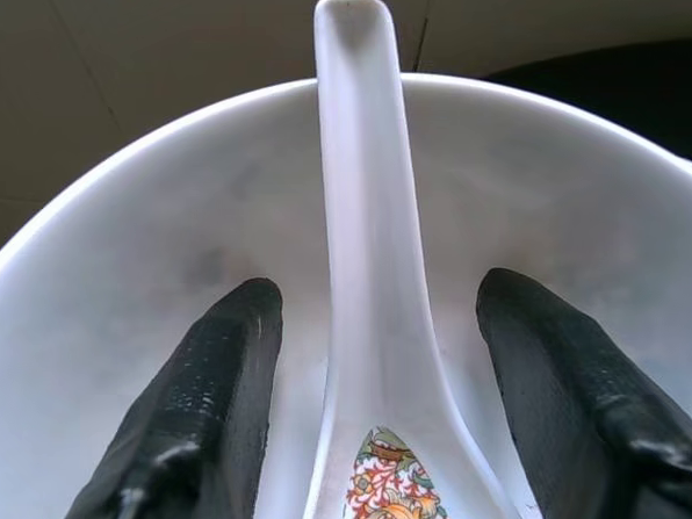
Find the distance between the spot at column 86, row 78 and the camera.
Approximately 328 mm.
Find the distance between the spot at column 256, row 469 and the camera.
Approximately 76 mm.
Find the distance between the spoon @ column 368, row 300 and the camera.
Approximately 95 mm.
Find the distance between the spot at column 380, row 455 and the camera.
Approximately 97 mm.
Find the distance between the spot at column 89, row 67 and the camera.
Approximately 318 mm.
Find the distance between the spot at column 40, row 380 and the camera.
Approximately 90 mm.
